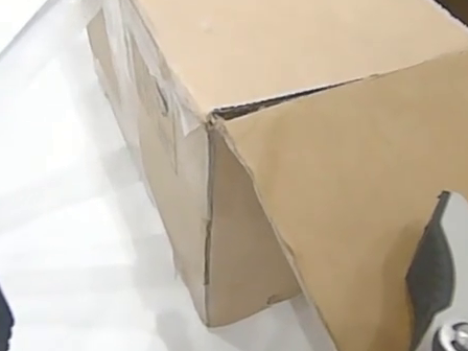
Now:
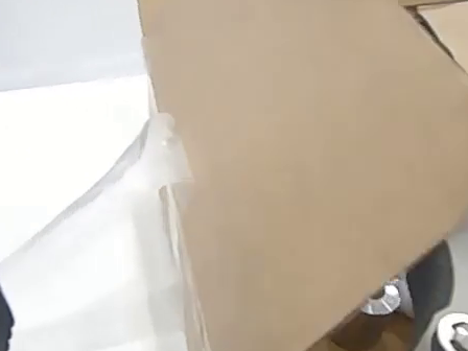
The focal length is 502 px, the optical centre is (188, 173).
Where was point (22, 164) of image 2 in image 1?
out of view
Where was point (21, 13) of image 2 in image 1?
out of view
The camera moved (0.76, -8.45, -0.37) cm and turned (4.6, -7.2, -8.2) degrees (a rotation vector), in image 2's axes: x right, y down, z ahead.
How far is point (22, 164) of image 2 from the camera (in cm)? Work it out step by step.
In image 1: out of view, so can't triangulate
Depth by eye ≈ 46.8 cm
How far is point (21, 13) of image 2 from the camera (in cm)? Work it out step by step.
In image 1: out of view, so can't triangulate
Depth by eye ≈ 189.9 cm
